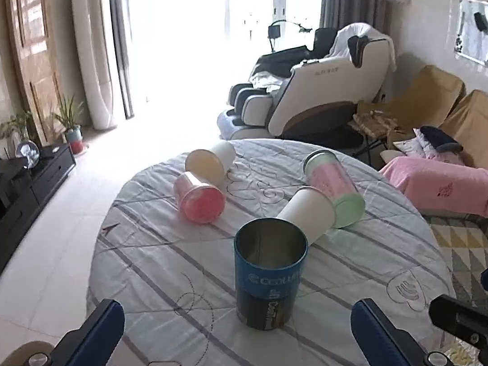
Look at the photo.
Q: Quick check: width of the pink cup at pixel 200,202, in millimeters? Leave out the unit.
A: 59
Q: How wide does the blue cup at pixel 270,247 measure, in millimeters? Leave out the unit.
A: 58
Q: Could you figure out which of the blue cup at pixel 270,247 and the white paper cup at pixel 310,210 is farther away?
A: white paper cup
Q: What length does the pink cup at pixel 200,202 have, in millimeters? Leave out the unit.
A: 83
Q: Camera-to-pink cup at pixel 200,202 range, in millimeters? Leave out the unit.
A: 389
